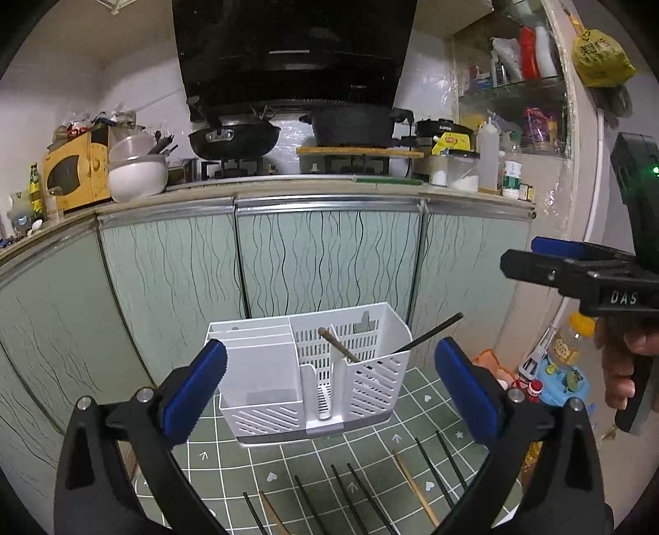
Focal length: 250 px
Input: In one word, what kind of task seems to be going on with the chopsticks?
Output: Sorting
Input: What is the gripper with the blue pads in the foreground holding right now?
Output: Nothing, it's empty
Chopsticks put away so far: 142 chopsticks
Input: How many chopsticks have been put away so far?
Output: So far, 142 chopsticks have been put away.
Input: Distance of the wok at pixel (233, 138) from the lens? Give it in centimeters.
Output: ~63.3 cm
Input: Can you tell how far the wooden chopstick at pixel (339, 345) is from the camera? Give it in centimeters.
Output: ~25.4 cm
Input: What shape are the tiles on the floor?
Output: Square
